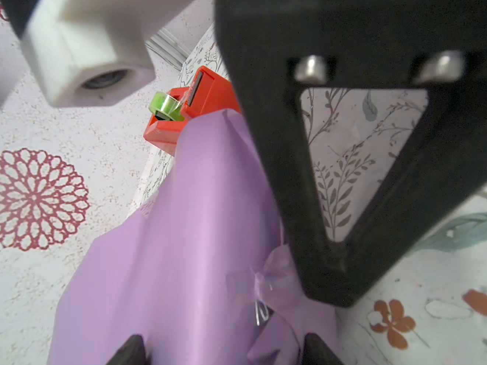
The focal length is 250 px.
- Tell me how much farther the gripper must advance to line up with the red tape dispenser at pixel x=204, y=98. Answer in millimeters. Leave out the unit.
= 162
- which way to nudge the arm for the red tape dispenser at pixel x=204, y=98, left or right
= left
